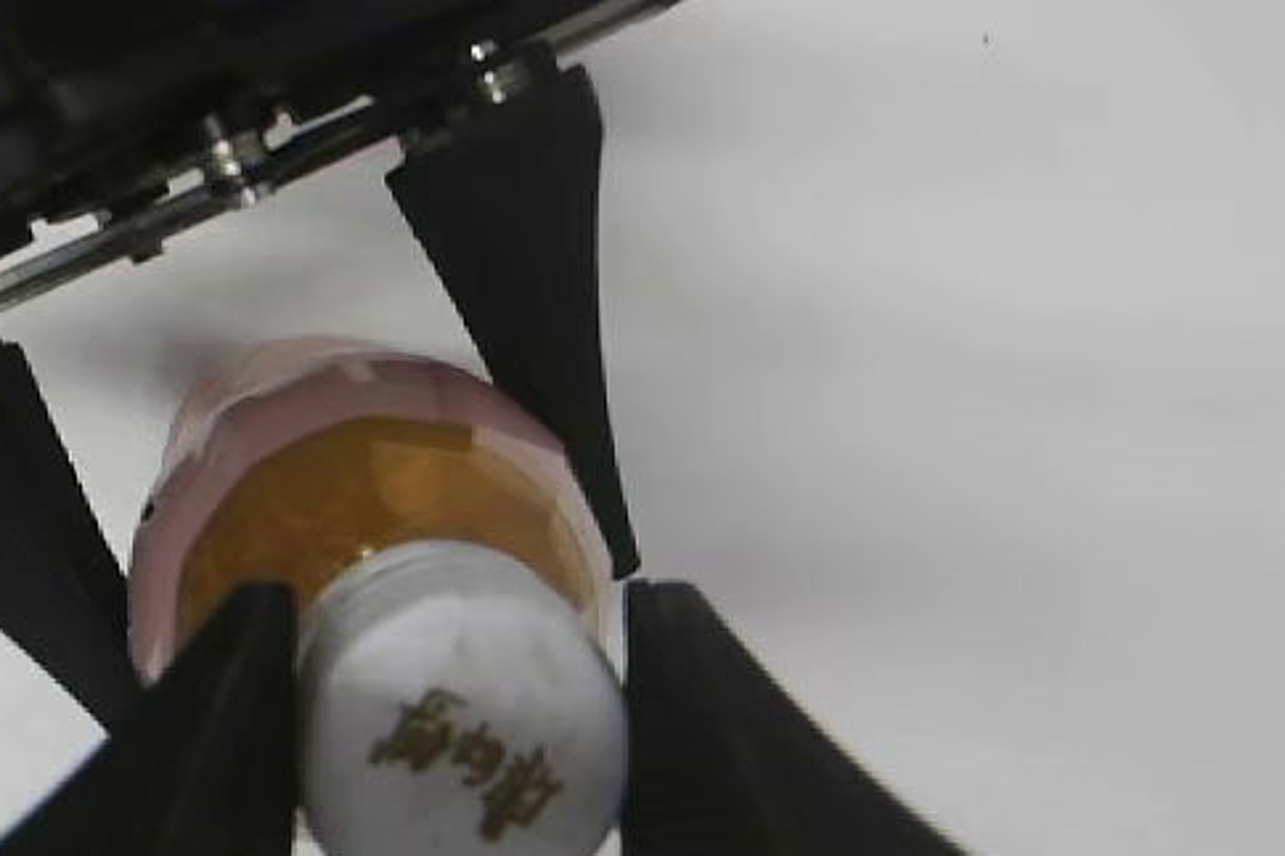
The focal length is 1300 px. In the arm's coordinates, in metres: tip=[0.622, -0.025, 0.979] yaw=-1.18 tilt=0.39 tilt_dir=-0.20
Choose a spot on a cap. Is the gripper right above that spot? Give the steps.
Cap: at (470, 746)
Where the gripper would land: (465, 690)
Offset right in the picture ≈ -0.003 m
Offset up in the picture ≈ 0.000 m
Picture right, in the arm's axes = (cos(yaw), sin(yaw)) = (cos(-1.18), sin(-1.18)) = (0.381, -0.925)
Picture up, in the arm's axes = (-sin(yaw), cos(yaw)) = (0.925, 0.381)
Move = offset right × picture right + offset up × picture up = -0.003 × (0.381, -0.925) + 0.000 × (0.925, 0.381) = (-0.001, 0.003) m
New position = tip + move = (0.622, -0.025) + (-0.001, 0.003) = (0.621, -0.022) m
Length of the move = √((-0.001)² + 0.003²) = 0.003 m
Lined up (within 0.02 m)? 0.003 < 0.02, so yes
